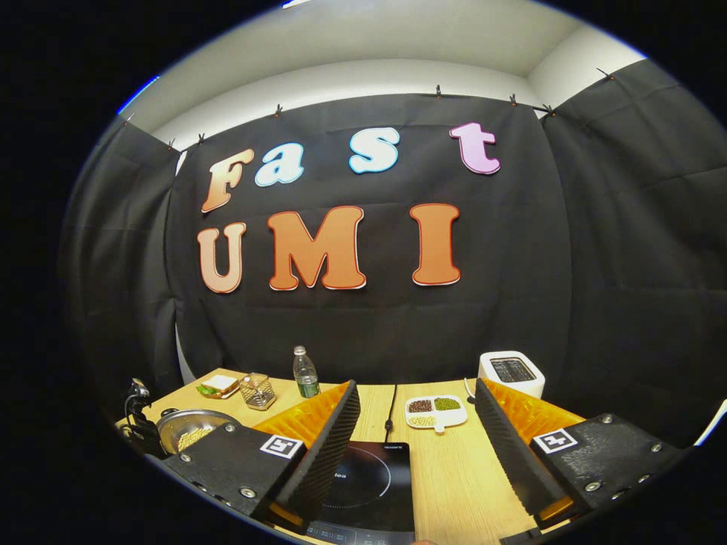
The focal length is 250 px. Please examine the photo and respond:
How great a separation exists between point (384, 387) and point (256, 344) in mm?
531

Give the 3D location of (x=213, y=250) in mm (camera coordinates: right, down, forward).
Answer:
(-642, -107, 877)

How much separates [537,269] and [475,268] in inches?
9.47

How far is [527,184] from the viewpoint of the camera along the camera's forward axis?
70.5 cm

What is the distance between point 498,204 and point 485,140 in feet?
1.065

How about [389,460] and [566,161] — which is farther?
[566,161]

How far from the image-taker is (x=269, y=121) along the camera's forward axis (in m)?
0.858

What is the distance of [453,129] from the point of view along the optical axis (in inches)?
29.52

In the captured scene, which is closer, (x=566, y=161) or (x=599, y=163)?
(x=599, y=163)

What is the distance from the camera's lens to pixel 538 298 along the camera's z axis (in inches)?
27.27

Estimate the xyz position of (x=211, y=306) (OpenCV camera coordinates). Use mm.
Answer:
(-674, 159, 900)

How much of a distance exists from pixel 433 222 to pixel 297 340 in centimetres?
67.3

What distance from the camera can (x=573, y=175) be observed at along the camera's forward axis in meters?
0.622

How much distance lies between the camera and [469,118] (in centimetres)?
74.3

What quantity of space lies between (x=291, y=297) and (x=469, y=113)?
109.1 centimetres

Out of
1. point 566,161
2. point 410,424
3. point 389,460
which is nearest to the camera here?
point 389,460

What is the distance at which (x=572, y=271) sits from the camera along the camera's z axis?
670 millimetres

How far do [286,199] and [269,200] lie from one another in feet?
0.240

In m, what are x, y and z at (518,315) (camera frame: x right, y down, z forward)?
(0.530, 0.170, 0.706)

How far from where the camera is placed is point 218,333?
2.946 ft

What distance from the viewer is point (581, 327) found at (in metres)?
0.603

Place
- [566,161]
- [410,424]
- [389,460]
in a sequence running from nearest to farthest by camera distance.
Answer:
[389,460] → [410,424] → [566,161]
